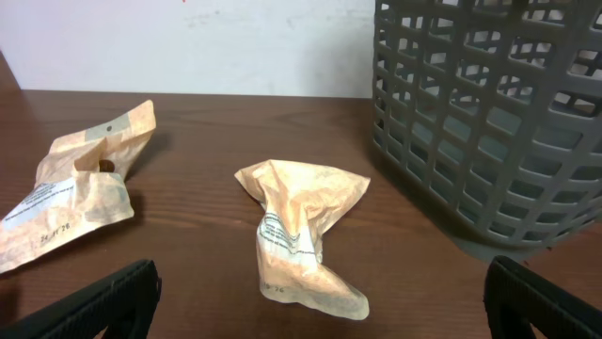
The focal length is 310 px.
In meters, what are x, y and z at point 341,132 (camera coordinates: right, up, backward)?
(0.061, 0.060, -0.485)

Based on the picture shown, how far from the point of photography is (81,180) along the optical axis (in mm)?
270

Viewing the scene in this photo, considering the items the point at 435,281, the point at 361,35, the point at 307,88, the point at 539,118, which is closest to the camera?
the point at 539,118

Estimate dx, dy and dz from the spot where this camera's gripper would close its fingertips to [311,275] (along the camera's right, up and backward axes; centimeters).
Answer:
(0.7, -4.0, -11.8)

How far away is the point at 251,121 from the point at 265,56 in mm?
139

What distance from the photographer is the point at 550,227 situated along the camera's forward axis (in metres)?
0.243

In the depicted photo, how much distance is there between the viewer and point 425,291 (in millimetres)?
258

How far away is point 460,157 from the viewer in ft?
0.896

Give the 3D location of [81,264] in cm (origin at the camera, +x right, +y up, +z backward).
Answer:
(-19.8, -8.4, -27.0)

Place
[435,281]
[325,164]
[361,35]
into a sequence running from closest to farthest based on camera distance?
[435,281] → [325,164] → [361,35]

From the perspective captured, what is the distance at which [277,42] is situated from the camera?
544 millimetres

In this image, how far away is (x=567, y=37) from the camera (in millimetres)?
159

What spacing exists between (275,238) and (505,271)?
0.161 m

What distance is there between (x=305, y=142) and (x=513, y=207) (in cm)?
28.0

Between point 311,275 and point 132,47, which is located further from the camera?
point 132,47

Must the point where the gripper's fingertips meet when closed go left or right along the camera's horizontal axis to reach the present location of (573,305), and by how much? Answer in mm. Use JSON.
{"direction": "right", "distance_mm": 58}

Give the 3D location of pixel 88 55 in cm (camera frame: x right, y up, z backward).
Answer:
(-39.5, 21.2, -55.8)

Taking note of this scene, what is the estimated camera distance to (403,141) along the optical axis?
0.317m

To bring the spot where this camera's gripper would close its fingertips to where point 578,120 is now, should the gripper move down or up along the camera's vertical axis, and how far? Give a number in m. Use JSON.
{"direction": "up", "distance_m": 0.063}

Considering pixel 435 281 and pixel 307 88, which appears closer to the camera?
pixel 435 281

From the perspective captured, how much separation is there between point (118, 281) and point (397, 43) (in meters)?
0.282

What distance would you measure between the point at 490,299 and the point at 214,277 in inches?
9.00

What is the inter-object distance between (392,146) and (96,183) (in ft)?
0.982

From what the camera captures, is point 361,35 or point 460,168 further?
point 361,35

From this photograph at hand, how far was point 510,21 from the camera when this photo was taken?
182 millimetres

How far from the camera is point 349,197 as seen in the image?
0.303 m

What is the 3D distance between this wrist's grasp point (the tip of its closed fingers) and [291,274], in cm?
12.4
